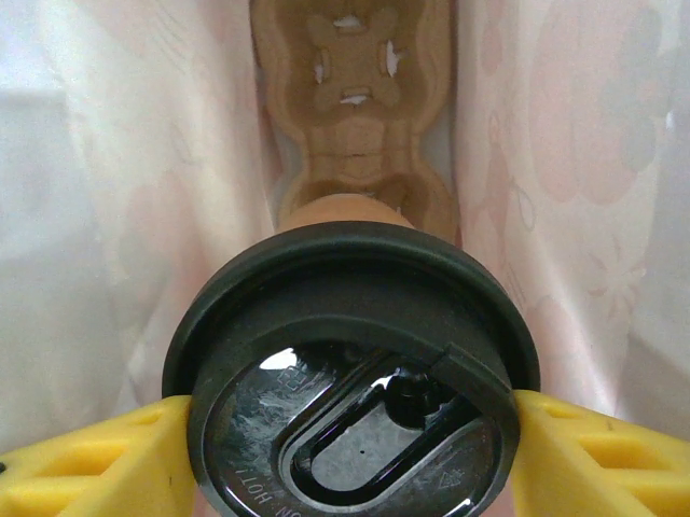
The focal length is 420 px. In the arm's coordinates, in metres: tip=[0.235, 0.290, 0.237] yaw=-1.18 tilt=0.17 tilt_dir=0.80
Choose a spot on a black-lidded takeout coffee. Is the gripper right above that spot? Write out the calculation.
Black-lidded takeout coffee: pixel (350, 357)
Spot straight below the gripper: (351, 418)
Error right in the image ≈ 0.000 m
Error up in the image ≈ 0.022 m
Image right, in the arm's axes = (cos(yaw), sin(yaw)) = (cos(-1.18), sin(-1.18)) = (0.381, -0.925)
Image up, in the arm's axes = (-sin(yaw), cos(yaw)) = (0.925, 0.381)
Move = error right × image right + error up × image up = 0.000 × (0.381, -0.925) + 0.022 × (0.925, 0.381) = (0.020, 0.008) m
Target = tip + move = (0.235, 0.290) + (0.020, 0.008) = (0.255, 0.298) m
Length of the move = √(0.020² + 0.008²) = 0.022 m
Lined up (within 0.02 m)? 0.022 ≥ 0.02, so no
